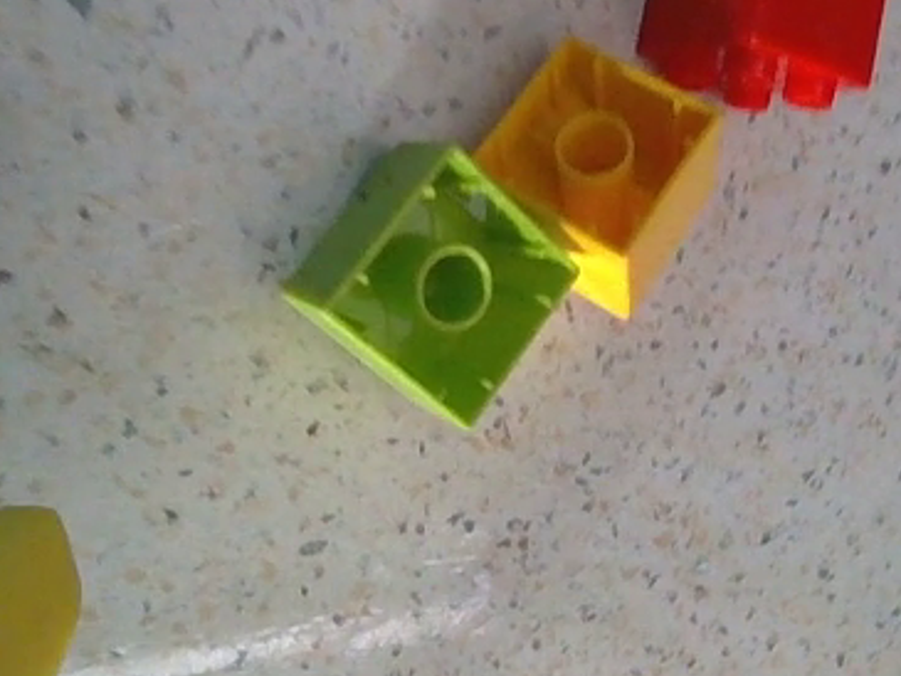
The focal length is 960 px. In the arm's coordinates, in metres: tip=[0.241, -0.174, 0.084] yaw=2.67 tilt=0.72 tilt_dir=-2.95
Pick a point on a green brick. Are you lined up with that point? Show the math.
Green brick: pixel (433, 284)
Where the gripper would land if it went straight down: (284, 402)
Error right in the image: about 0.017 m
Error up in the image: about 0.019 m
Image right, in the arm's axes = (cos(yaw), sin(yaw)) = (cos(2.67), sin(2.67)) = (-0.891, 0.454)
Image up, in the arm's axes = (-sin(yaw), cos(yaw)) = (-0.454, -0.891)
Move = error right * image right + error up * image up = 0.017 * (-0.891, 0.454) + 0.019 * (-0.454, -0.891) = (-0.024, -0.009) m
New position = tip + move = (0.241, -0.174) + (-0.024, -0.009) = (0.217, -0.183) m
Length of the move = sqrt((-0.024)^2 + (-0.009)^2) = 0.026 m
Lined up (within 0.02 m)? 0.026 >= 0.02, so no
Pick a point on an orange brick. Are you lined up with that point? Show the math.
Orange brick: pixel (601, 173)
Where the gripper would land if it went straight down: (284, 402)
Error right in the image: about 0.049 m
Error up in the image: about 0.036 m
Image right, in the arm's axes = (cos(yaw), sin(yaw)) = (cos(2.67), sin(2.67)) = (-0.891, 0.454)
Image up, in the arm's axes = (-sin(yaw), cos(yaw)) = (-0.454, -0.891)
Move = error right * image right + error up * image up = 0.049 * (-0.891, 0.454) + 0.036 * (-0.454, -0.891) = (-0.060, -0.010) m
New position = tip + move = (0.241, -0.174) + (-0.060, -0.010) = (0.181, -0.184) m
Length of the move = sqrt((-0.060)^2 + (-0.010)^2) = 0.061 m
Lined up (within 0.02 m)? 0.061 >= 0.02, so no
